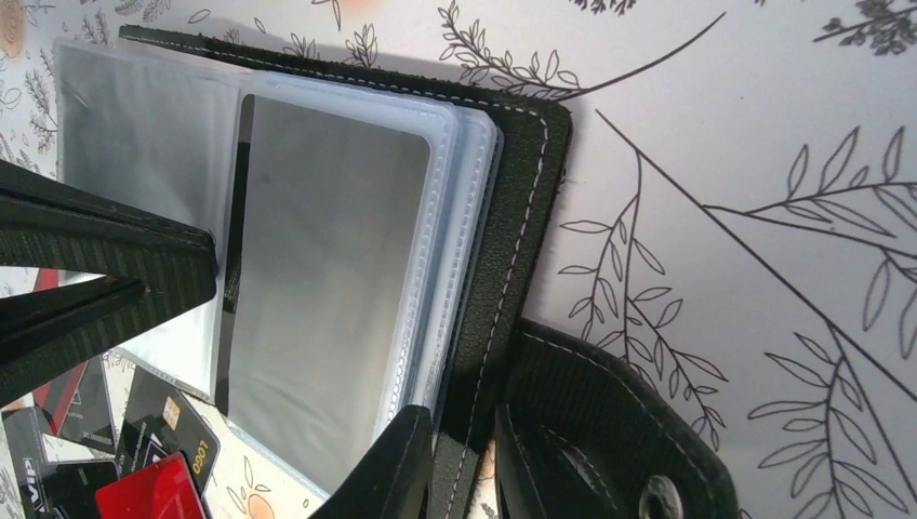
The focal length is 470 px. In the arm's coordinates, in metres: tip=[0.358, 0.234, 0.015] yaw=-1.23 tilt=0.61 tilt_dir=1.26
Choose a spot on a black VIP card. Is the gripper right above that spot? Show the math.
Black VIP card: pixel (163, 429)
Where the gripper would land: (473, 426)
Error right in the picture ≈ -0.137 m
Error up in the picture ≈ -0.033 m
Picture right, in the arm's axes = (cos(yaw), sin(yaw)) = (cos(-1.23), sin(-1.23)) = (0.334, -0.942)
Picture up, in the arm's axes = (-sin(yaw), cos(yaw)) = (0.942, 0.334)
Move = error right × picture right + error up × picture up = -0.137 × (0.334, -0.942) + (-0.033) × (0.942, 0.334) = (-0.077, 0.118) m
Goal = tip + move = (0.358, 0.234) + (-0.077, 0.118) = (0.281, 0.352) m
Distance to move = √((-0.077)² + 0.118²) = 0.141 m
Lined up (within 0.02 m)? 0.141 ≥ 0.02, so no
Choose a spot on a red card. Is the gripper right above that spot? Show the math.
Red card: pixel (154, 494)
Where the gripper would land: (473, 426)
Error right in the picture ≈ -0.147 m
Error up in the picture ≈ -0.061 m
Picture right, in the arm's axes = (cos(yaw), sin(yaw)) = (cos(-1.23), sin(-1.23)) = (0.334, -0.942)
Picture up, in the arm's axes = (-sin(yaw), cos(yaw)) = (0.942, 0.334)
Move = error right × picture right + error up × picture up = -0.147 × (0.334, -0.942) + (-0.061) × (0.942, 0.334) = (-0.107, 0.118) m
Goal = tip + move = (0.358, 0.234) + (-0.107, 0.118) = (0.251, 0.352) m
Distance to move = √((-0.107)² + 0.118²) = 0.159 m
Lined up (within 0.02 m)? 0.159 ≥ 0.02, so no
